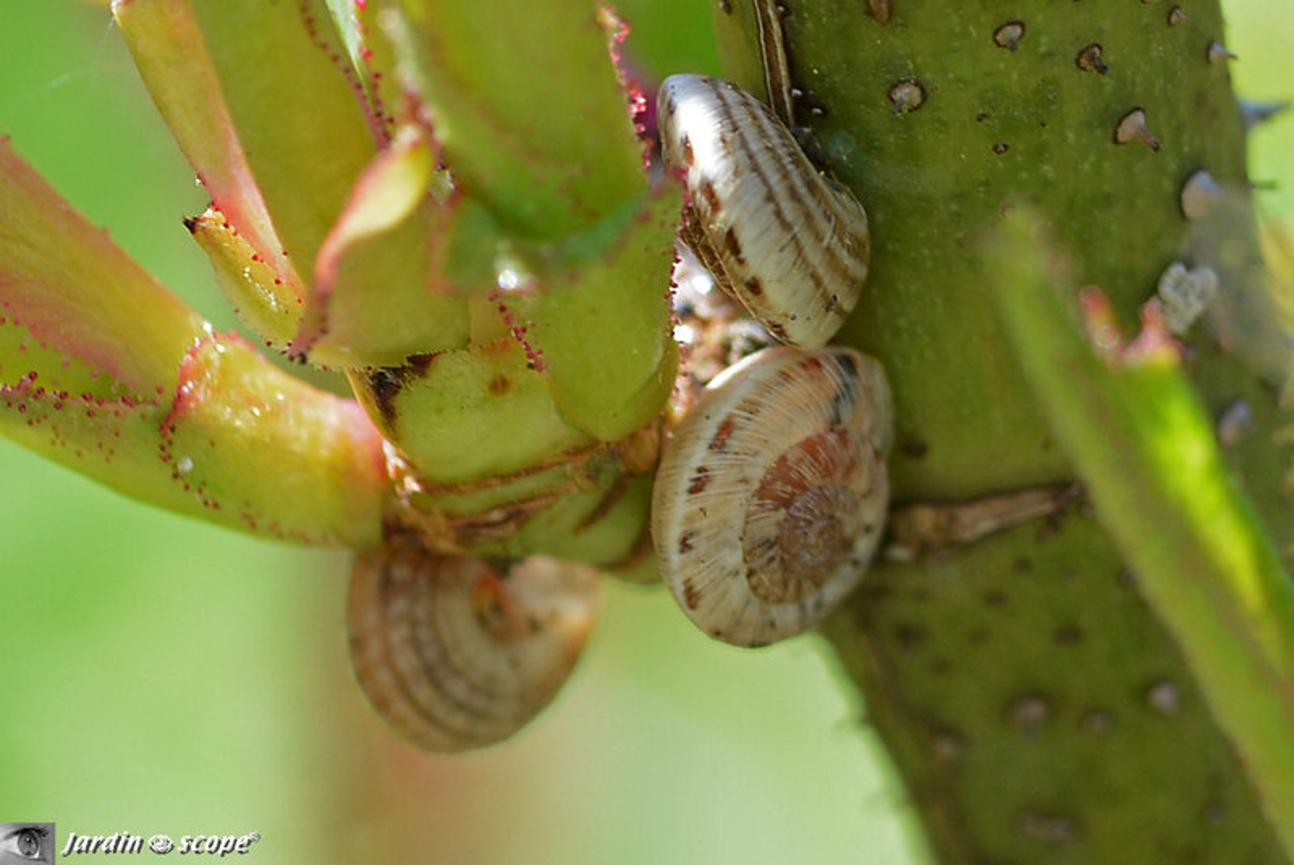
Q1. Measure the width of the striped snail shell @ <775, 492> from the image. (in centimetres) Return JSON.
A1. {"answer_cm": 1.0}

